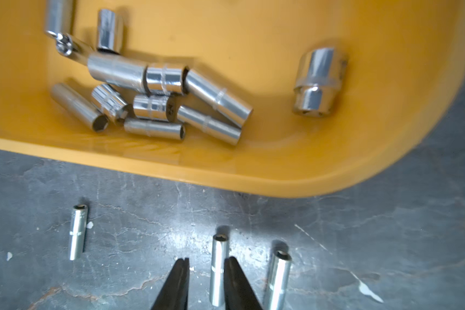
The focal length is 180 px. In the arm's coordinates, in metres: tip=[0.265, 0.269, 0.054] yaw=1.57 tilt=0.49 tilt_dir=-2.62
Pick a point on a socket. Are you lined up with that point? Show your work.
Socket: at (218, 253)
Where the gripper would land: (220, 234)
Offset right in the picture ≈ -0.001 m
Offset up in the picture ≈ -0.012 m
Picture right, in the arm's axes = (cos(yaw), sin(yaw)) = (cos(1.57), sin(1.57)) = (0.001, 1.000)
Picture up, in the arm's axes = (-sin(yaw), cos(yaw)) = (-1.000, 0.001)
Move = offset right * picture right + offset up * picture up = -0.001 * (0.001, 1.000) + (-0.012) * (-1.000, 0.001) = (0.012, -0.001) m
Target = tip + move = (0.265, 0.269) + (0.012, -0.001) = (0.277, 0.268) m
Length of the move = sqrt(0.012^2 + (-0.001)^2) = 0.012 m
Lined up (within 0.02 m)? 0.012 < 0.02, so yes
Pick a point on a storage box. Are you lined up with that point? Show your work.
Storage box: at (203, 172)
Where the gripper would land: (220, 234)
Offset right in the picture ≈ 0.004 m
Offset up in the picture ≈ 0.048 m
Picture right, in the arm's axes = (cos(yaw), sin(yaw)) = (cos(1.57), sin(1.57)) = (0.001, 1.000)
Picture up, in the arm's axes = (-sin(yaw), cos(yaw)) = (-1.000, 0.001)
Move = offset right * picture right + offset up * picture up = 0.004 * (0.001, 1.000) + 0.048 * (-1.000, 0.001) = (-0.048, 0.004) m
Target = tip + move = (0.265, 0.269) + (-0.048, 0.004) = (0.217, 0.273) m
Length of the move = sqrt((-0.048)^2 + 0.004^2) = 0.048 m
Lined up (within 0.02 m)? 0.048 >= 0.02, so no
